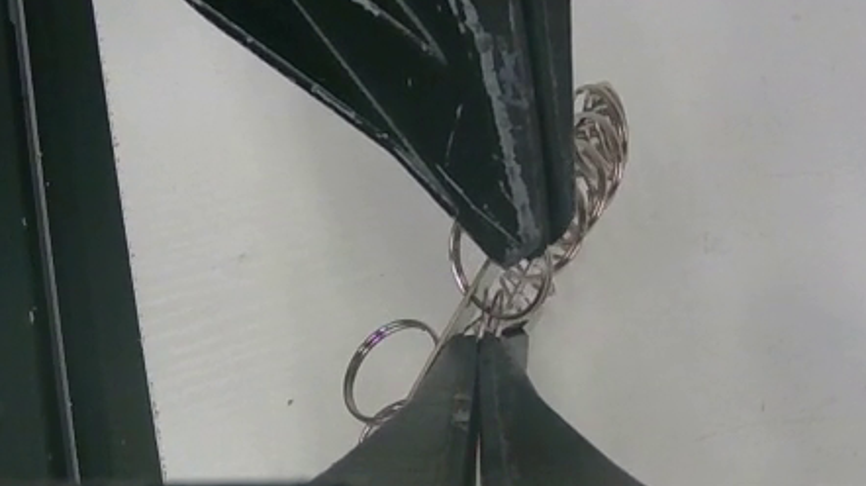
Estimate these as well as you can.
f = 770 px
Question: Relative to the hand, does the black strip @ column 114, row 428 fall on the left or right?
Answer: left

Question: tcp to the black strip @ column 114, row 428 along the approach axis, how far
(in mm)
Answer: 52

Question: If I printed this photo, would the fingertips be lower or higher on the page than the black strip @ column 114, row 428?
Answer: higher

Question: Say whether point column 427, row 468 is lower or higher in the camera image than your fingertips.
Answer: lower

